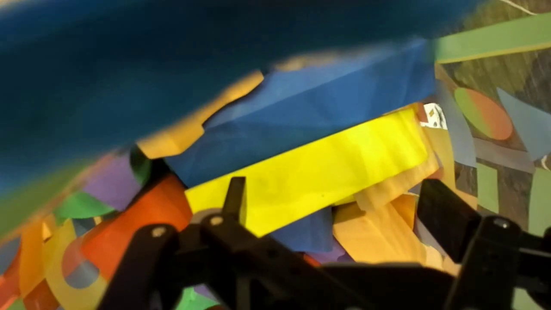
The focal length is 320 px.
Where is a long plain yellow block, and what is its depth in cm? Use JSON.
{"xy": [314, 175], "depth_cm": 18.2}
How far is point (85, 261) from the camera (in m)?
0.223
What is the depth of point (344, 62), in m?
0.190
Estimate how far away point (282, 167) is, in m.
0.176
